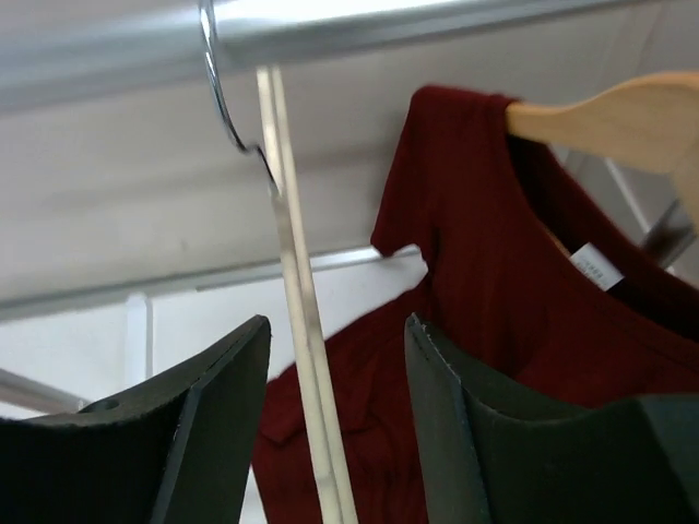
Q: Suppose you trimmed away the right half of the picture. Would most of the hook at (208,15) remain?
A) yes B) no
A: A
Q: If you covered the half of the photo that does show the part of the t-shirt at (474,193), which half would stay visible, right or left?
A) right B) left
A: B
